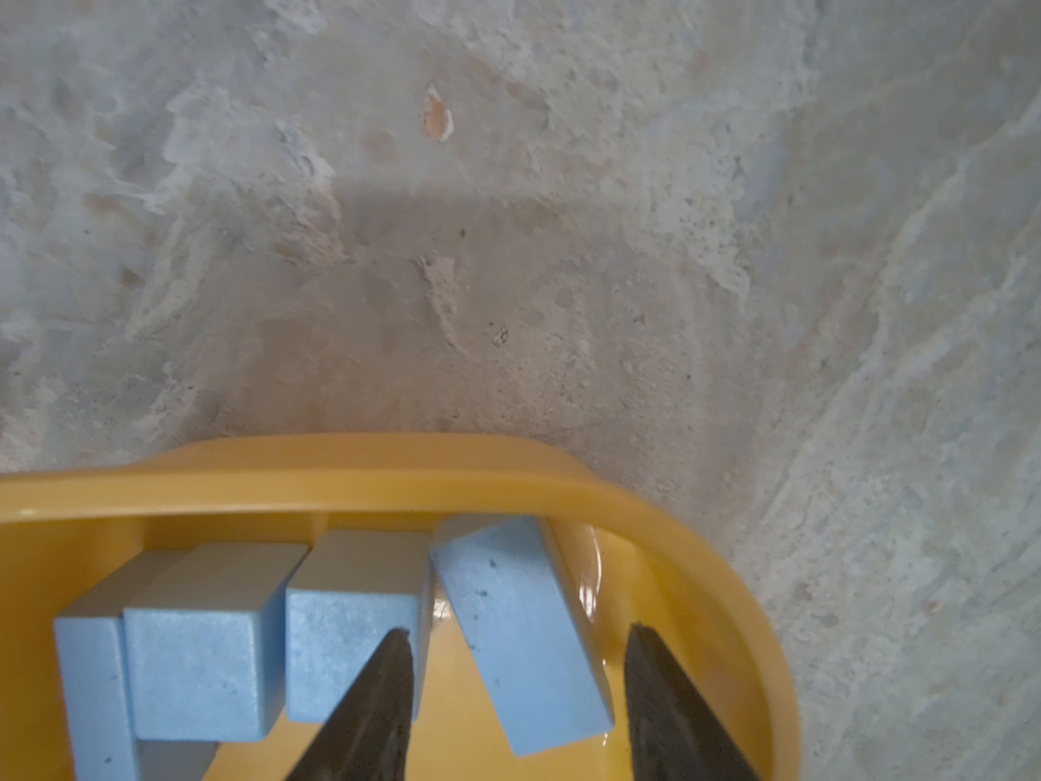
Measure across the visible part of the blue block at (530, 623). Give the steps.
True size ≈ 2.8 cm
Opposite edges: (470, 648), (578, 604)
Size in pixels = √((578 - 470)² + (648 - 604)²) = 117 px
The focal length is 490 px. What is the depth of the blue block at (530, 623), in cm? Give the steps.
Distance from the camera = focal length × true size / size in pixels = 490 × 2.8 / 117 = 11.7 cm
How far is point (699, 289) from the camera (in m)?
0.135
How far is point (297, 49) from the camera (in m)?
0.122
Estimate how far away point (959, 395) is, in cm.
14.4
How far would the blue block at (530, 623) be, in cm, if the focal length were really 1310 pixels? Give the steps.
Distance from the camera = focal length × true size / size in pixels = 1310 × 2.8 / 117 = 31.4 cm
